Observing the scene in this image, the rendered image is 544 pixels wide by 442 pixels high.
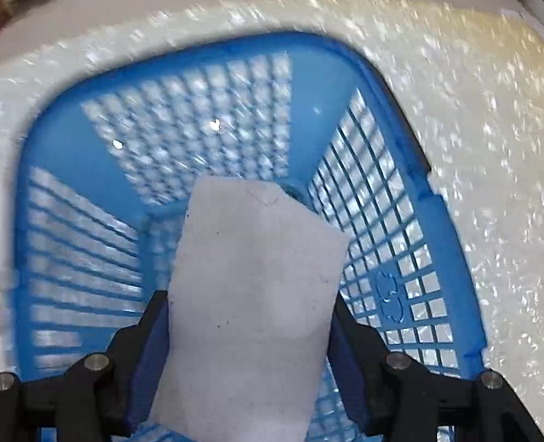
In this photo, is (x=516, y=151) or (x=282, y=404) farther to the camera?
(x=516, y=151)

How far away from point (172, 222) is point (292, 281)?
0.140m

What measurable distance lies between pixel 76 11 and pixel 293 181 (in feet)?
4.433

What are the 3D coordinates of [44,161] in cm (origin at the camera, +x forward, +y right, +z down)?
(14.9, -12.4, -3.2)

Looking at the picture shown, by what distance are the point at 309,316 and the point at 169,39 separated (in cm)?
30.9

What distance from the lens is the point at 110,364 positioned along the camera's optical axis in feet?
0.233

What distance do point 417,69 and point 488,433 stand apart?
32.5cm

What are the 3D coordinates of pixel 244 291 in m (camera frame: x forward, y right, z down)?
(0.113, -0.009, 0.024)

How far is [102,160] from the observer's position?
0.175 metres

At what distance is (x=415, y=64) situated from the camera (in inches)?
11.42

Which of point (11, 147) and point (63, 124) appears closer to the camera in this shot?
point (63, 124)

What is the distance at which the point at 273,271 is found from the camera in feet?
0.382

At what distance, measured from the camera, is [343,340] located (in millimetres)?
94

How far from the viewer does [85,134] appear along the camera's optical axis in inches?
6.07

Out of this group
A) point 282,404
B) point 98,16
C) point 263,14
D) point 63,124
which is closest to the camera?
point 282,404

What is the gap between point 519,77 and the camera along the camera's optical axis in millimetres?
298

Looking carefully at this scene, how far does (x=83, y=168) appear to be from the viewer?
17.0 cm
